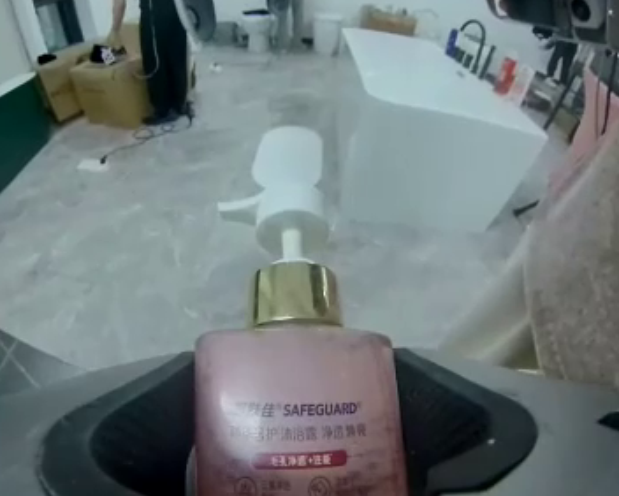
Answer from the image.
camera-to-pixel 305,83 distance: 226 centimetres
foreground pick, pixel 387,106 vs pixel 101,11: Pixel 387,106
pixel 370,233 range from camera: 121 centimetres
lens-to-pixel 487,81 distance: 116 centimetres
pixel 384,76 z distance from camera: 93 centimetres
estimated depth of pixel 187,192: 127 centimetres
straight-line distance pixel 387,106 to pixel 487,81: 93 centimetres
